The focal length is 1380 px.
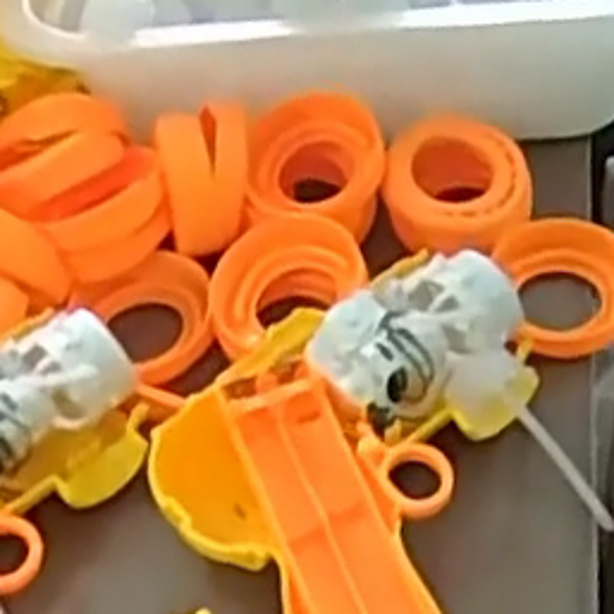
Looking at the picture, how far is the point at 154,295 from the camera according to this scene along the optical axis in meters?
0.553

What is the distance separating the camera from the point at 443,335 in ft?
1.548

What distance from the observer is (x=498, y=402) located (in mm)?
466

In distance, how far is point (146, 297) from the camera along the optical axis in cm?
55.5

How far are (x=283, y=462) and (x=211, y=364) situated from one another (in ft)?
0.286

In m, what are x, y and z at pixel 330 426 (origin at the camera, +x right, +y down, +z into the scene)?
(0.008, 0.039, 0.463)

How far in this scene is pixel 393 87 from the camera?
1.786 ft

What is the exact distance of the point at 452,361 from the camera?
0.475 m

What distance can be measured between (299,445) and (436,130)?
0.154 meters

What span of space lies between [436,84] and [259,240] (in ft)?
0.310

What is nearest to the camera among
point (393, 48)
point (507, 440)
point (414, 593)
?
point (414, 593)

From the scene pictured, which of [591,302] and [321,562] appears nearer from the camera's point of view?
[321,562]

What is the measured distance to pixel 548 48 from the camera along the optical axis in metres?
0.518

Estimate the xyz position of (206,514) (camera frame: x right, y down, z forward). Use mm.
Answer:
(-33, 69, 479)

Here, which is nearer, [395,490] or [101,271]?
[395,490]

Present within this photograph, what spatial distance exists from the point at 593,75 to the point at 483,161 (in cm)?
5.7

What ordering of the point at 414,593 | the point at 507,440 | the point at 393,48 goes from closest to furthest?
the point at 414,593 < the point at 507,440 < the point at 393,48

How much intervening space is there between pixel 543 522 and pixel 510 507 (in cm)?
1.2

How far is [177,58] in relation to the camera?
1.766 ft

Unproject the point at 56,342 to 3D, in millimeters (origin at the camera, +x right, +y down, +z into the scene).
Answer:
(-85, 12, 483)

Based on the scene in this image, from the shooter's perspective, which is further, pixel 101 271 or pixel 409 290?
pixel 101 271

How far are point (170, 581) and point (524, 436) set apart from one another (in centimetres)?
12.5

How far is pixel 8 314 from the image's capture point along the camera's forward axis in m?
0.525
